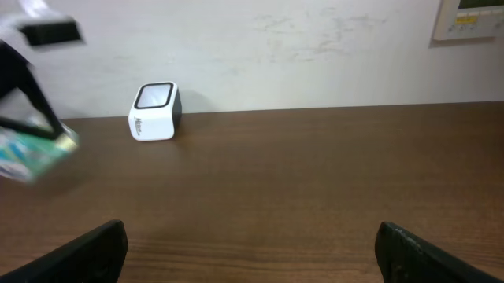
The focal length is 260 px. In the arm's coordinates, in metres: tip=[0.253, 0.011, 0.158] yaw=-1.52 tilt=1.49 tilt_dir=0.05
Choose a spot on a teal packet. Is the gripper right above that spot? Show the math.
Teal packet: pixel (30, 153)
Going straight down, the gripper lands: below the picture
Gap right in the picture ≈ -0.231 m
Gap up in the picture ≈ 0.154 m
Picture right, in the arm's axes = (cos(yaw), sin(yaw)) = (cos(-1.52), sin(-1.52)) = (0.051, -0.999)
Picture up, in the arm's axes = (-sin(yaw), cos(yaw)) = (0.999, 0.051)
Move = gap right · picture right + gap up · picture up = -0.231 · (0.051, -0.999) + 0.154 · (0.999, 0.051) = (0.142, 0.239) m
New position = tip + move = (0.253, 0.011) + (0.142, 0.239) = (0.395, 0.250) m
Distance to move = √(0.142² + 0.239²) = 0.278 m
Lined up (within 0.02 m)? 0.278 ≥ 0.02, so no
